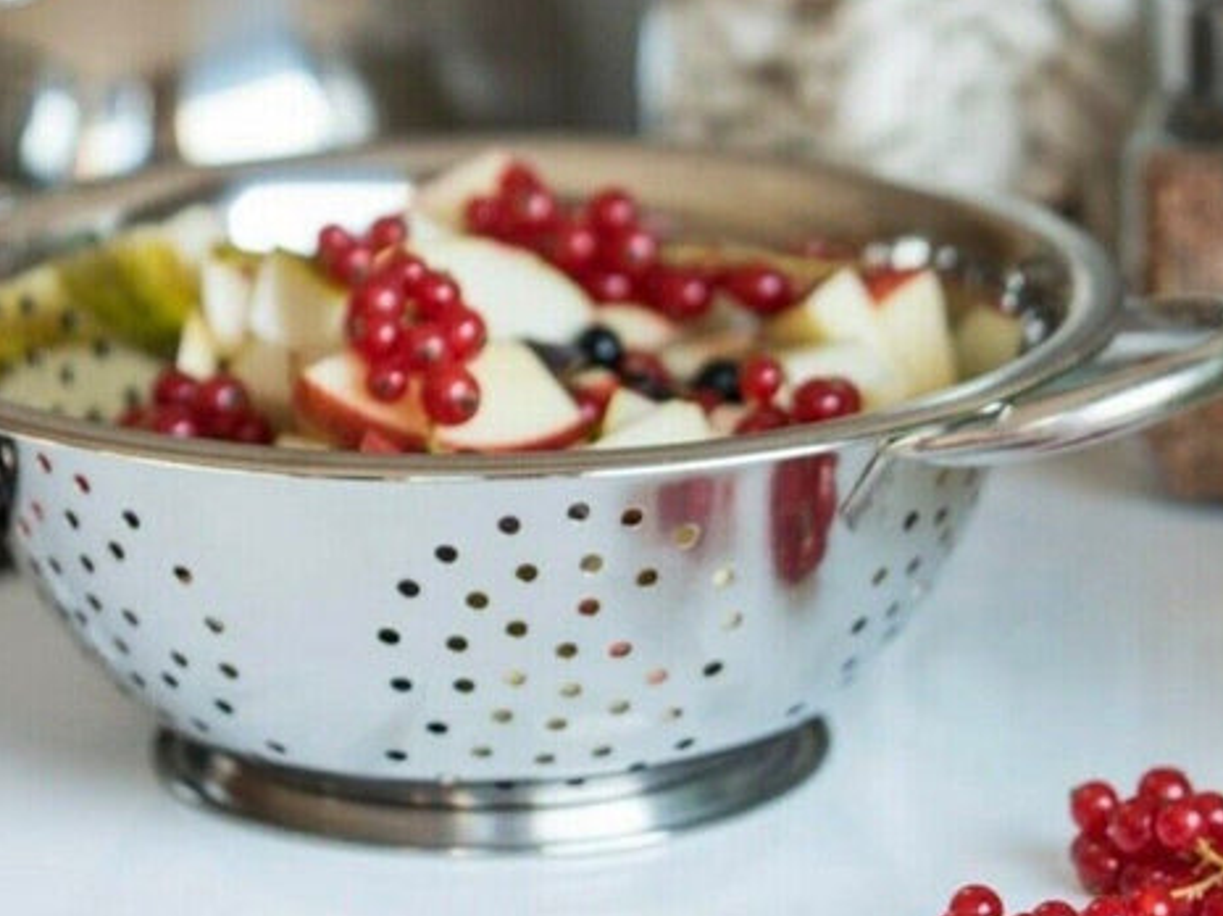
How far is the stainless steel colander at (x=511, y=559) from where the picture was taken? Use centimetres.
approx. 88 cm
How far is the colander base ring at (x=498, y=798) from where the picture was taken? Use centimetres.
approx. 92 cm
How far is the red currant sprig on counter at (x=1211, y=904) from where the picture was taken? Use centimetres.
approx. 87 cm
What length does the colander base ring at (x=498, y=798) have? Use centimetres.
approx. 12 cm
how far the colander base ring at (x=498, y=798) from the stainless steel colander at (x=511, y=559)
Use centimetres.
approx. 6 cm
